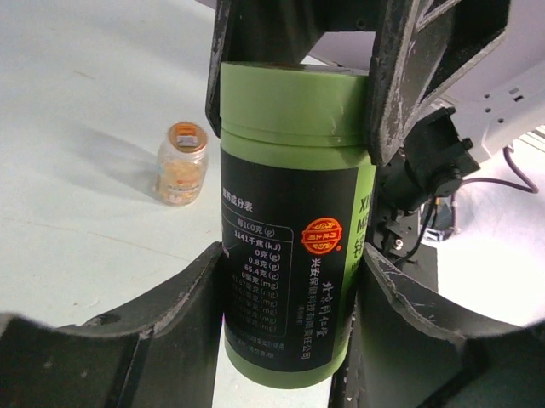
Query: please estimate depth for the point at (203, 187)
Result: 44.4 cm
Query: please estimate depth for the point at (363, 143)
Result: 9.6 cm
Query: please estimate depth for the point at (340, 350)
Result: 12.7 cm
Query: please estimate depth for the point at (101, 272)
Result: 36.2 cm
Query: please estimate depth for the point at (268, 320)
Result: 11.4 cm
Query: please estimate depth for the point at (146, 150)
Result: 44.4 cm
